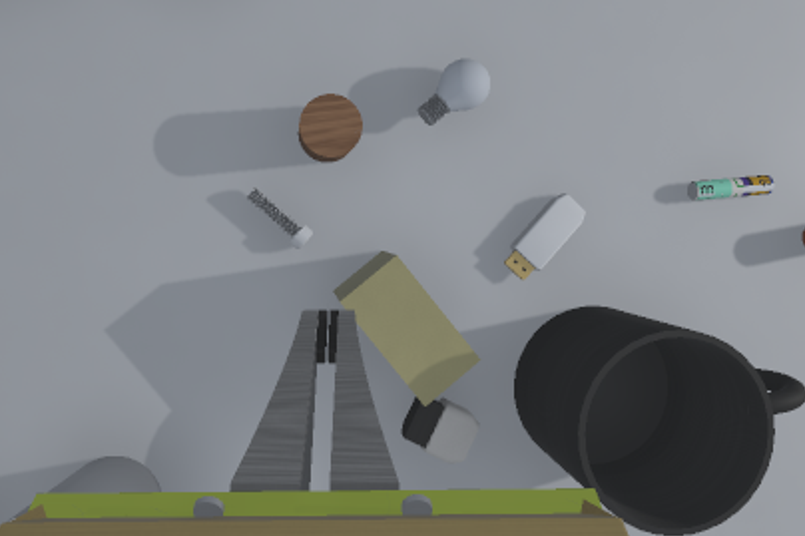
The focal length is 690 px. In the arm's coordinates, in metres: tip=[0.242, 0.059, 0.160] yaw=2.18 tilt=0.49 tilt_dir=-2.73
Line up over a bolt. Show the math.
Bolt: pixel (281, 220)
Going straight down, the gripper lands at: (308, 267)
Gap right in the image ≈ -0.013 m
Gap up in the image ≈ 0.025 m
Image right, in the arm's axes = (cos(yaw), sin(yaw)) = (cos(2.18), sin(2.18)) = (-0.572, 0.820)
Image up, in the arm's axes = (-sin(yaw), cos(yaw)) = (-0.820, -0.572)
Move = gap right · image right + gap up · image up = -0.013 · (-0.572, 0.820) + 0.025 · (-0.820, -0.572) = (-0.013, -0.025) m
New position = tip + move = (0.242, 0.059) + (-0.013, -0.025) = (0.229, 0.034) m
Distance to move = √((-0.013)² + (-0.025)²) = 0.028 m
Lined up before moving (within 0.02 m)? 0.028 ≥ 0.02, so no
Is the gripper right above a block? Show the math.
Block: pixel (407, 325)
Going straight down, the gripper lands at: (308, 267)
Gap right in the image ≈ 0.044 m
Gap up in the image ≈ -0.024 m
Image right, in the arm's axes = (cos(yaw), sin(yaw)) = (cos(2.18), sin(2.18)) = (-0.572, 0.820)
Image up, in the arm's axes = (-sin(yaw), cos(yaw)) = (-0.820, -0.572)
Move = gap right · image right + gap up · image up = 0.044 · (-0.572, 0.820) + (-0.024) · (-0.820, -0.572) = (-0.005, 0.050) m
New position = tip + move = (0.242, 0.059) + (-0.005, 0.050) = (0.237, 0.109) m
Distance to move = √((-0.005)² + 0.050²) = 0.050 m
Lined up (within 0.02 m)? 0.050 ≥ 0.02, so no
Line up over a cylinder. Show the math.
Cylinder: pixel (329, 128)
Going straight down, the gripper lands at: (308, 267)
Gap right in the image ≈ 0.010 m
Gap up in the image ≈ 0.069 m
Image right, in the arm's axes = (cos(yaw), sin(yaw)) = (cos(2.18), sin(2.18)) = (-0.572, 0.820)
Image up, in the arm's axes = (-sin(yaw), cos(yaw)) = (-0.820, -0.572)
Move = gap right · image right + gap up · image up = 0.010 · (-0.572, 0.820) + 0.069 · (-0.820, -0.572) = (-0.062, -0.031) m
New position = tip + move = (0.242, 0.059) + (-0.062, -0.031) = (0.180, 0.028) m
Distance to move = √((-0.062)² + (-0.031)²) = 0.069 m
Lined up before moving (within 0.02 m)? 0.069 ≥ 0.02, so no
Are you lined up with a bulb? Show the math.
Bulb: pixel (457, 90)
Going straight down, the gripper lands at: (308, 267)
Gap right in the image ≈ 0.075 m
Gap up in the image ≈ 0.089 m
Image right, in the arm's axes = (cos(yaw), sin(yaw)) = (cos(2.18), sin(2.18)) = (-0.572, 0.820)
Image up, in the arm's axes = (-sin(yaw), cos(yaw)) = (-0.820, -0.572)
Move = gap right · image right + gap up · image up = 0.075 · (-0.572, 0.820) + 0.089 · (-0.820, -0.572) = (-0.116, 0.011) m
New position = tip + move = (0.242, 0.059) + (-0.116, 0.011) = (0.126, 0.070) m
Distance to move = √((-0.116)² + 0.011²) = 0.117 m
Lined up (within 0.02 m)? 0.117 ≥ 0.02, so no
